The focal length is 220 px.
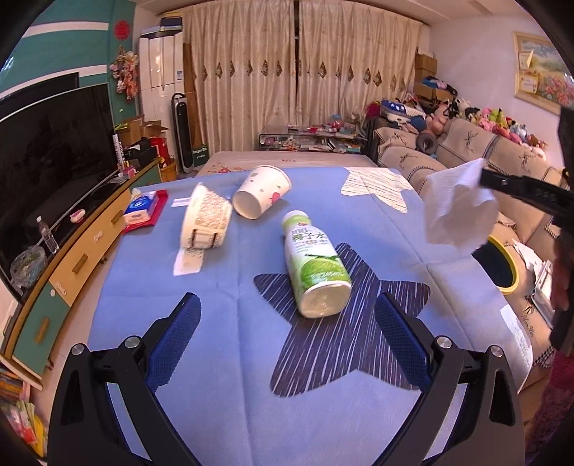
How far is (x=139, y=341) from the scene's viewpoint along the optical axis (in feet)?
0.205

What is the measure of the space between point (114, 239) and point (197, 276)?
148.6 cm

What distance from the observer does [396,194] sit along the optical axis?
1.411ft

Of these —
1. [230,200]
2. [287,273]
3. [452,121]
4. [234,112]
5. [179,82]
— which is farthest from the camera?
[234,112]

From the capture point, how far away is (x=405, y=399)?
0.141 metres

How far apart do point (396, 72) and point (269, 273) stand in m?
3.088

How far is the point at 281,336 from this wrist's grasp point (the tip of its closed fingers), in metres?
0.096

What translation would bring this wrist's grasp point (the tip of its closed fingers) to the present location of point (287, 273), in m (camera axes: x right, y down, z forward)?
(0.003, 0.011, 0.138)

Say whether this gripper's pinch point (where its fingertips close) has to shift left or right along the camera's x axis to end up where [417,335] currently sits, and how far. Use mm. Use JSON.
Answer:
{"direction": "right", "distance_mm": 53}

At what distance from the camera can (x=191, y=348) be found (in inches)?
7.24

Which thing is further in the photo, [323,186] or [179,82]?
[179,82]

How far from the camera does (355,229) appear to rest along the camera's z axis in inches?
13.38

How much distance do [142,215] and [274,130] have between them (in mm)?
2533

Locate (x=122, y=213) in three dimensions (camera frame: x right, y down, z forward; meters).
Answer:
(-1.211, -0.168, 1.314)

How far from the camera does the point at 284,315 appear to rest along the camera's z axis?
221mm

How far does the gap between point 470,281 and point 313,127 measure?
103.94 inches

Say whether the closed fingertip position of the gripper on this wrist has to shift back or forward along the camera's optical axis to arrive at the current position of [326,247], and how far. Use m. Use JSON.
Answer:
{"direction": "forward", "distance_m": 0.090}

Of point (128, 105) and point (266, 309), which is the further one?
point (128, 105)

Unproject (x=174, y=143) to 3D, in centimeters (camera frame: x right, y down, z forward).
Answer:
(-122.5, -102.3, 207.3)

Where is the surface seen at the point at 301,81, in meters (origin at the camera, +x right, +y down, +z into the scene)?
(0.209, -1.911, 2.230)

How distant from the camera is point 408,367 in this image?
0.217 ft

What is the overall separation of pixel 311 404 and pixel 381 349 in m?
0.089

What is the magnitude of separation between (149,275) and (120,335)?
0.095 m

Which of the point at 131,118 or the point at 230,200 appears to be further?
the point at 131,118

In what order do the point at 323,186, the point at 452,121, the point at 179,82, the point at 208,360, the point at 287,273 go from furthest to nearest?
the point at 179,82 → the point at 452,121 → the point at 323,186 → the point at 287,273 → the point at 208,360

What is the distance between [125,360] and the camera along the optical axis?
0.051 metres

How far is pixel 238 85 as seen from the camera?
7.079ft
